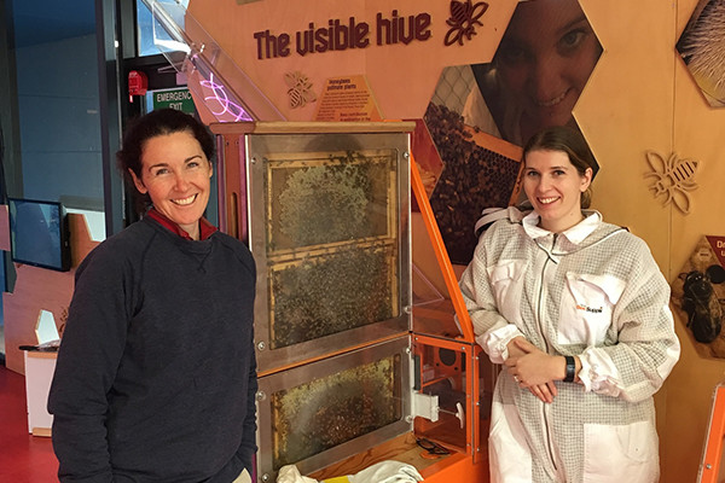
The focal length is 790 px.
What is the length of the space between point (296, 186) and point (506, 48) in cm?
127

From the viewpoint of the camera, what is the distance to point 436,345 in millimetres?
2695

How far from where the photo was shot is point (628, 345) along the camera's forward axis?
2.30 metres

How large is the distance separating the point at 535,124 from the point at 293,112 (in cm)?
144

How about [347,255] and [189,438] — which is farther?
[347,255]

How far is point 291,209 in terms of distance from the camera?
91.9 inches

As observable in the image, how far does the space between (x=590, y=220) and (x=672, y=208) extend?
1.70 ft

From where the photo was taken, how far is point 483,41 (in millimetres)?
3219

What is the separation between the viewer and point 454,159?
3.40m

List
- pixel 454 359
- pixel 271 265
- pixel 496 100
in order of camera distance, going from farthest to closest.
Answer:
pixel 496 100, pixel 454 359, pixel 271 265

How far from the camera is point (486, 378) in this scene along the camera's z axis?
2697 millimetres

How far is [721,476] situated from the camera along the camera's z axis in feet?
7.13

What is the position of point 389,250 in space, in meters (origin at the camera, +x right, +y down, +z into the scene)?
(0.09, 0.03, 2.68)

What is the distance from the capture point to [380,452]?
8.78ft

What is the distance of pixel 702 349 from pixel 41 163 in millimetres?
4850

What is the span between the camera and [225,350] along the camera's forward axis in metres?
1.83

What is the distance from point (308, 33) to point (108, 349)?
2.65m

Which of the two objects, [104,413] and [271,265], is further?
[271,265]

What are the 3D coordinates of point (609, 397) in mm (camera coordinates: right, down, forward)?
(746, 473, 2373)

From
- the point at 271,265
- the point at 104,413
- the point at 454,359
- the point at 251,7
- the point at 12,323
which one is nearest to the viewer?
the point at 104,413

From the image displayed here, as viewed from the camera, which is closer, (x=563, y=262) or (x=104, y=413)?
(x=104, y=413)

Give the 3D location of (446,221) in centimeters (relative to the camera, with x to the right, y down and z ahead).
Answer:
(37, -9, 348)

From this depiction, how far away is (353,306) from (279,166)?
574 millimetres
